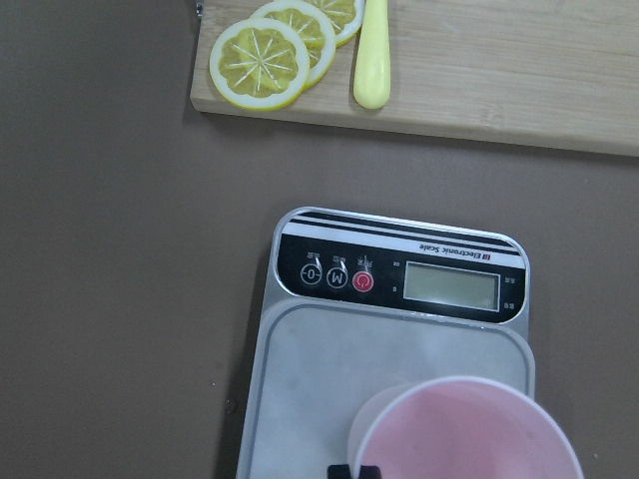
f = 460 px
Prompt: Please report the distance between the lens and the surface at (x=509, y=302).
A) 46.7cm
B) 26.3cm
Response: B

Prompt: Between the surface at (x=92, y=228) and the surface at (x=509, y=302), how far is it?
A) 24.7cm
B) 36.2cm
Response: A

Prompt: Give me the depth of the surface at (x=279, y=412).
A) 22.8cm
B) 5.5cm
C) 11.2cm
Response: A

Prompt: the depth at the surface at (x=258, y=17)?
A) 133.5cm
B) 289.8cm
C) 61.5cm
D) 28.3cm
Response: D

